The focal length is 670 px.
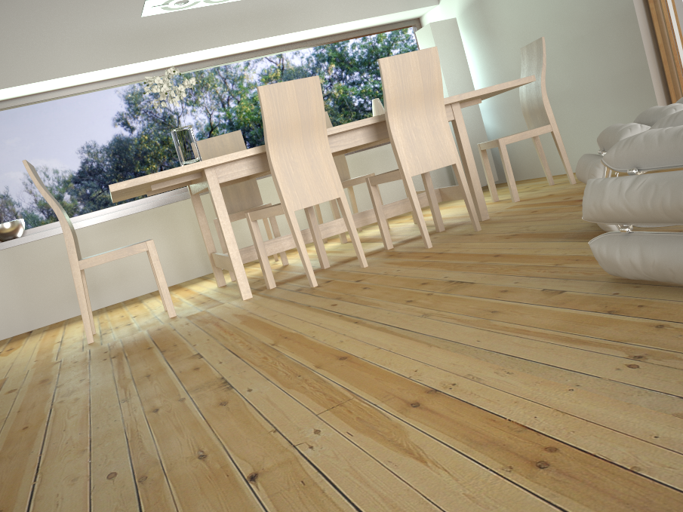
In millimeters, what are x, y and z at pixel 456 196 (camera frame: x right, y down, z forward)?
(731, -378, 4217)

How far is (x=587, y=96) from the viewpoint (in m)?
4.93

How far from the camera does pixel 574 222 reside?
3.05 meters

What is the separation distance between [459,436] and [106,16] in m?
5.00

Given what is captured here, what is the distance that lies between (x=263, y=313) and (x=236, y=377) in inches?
37.9

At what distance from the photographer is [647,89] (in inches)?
175

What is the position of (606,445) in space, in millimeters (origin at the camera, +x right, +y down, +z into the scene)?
(409, 292, 1041)

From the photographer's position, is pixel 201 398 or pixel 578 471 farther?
pixel 201 398

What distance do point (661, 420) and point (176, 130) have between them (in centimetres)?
326

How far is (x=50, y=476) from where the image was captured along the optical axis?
5.37ft

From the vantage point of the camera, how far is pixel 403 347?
187 centimetres

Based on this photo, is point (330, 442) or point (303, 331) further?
point (303, 331)

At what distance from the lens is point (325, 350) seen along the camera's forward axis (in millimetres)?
2077

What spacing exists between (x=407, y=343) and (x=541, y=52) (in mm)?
3243

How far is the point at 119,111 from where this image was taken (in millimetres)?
5651

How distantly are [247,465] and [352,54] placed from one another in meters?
5.59

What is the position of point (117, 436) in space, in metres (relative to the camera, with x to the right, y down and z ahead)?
(-0.60, 0.48, 1.81)

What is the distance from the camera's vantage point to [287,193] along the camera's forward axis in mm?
3323

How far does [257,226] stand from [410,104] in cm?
106

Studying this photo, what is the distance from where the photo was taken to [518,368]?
1.47 metres

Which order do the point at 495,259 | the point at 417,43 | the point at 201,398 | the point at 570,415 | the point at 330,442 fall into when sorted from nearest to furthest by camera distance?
the point at 570,415, the point at 330,442, the point at 201,398, the point at 495,259, the point at 417,43

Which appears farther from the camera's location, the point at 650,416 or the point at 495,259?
the point at 495,259

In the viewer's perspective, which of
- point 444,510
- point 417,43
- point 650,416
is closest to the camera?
point 444,510
